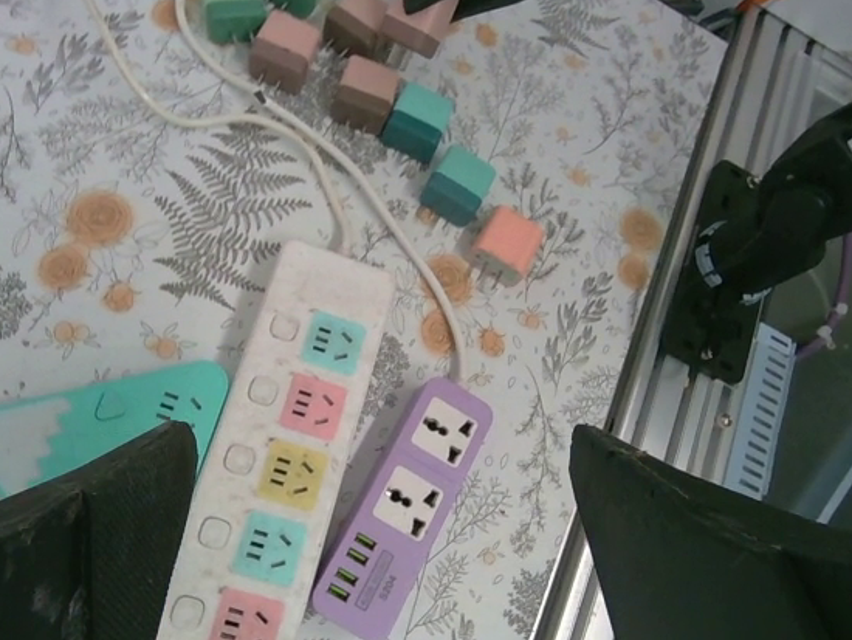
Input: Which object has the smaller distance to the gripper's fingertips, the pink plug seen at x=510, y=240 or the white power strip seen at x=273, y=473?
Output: the white power strip
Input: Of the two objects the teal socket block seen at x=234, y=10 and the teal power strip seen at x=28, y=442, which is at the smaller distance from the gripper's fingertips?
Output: the teal power strip
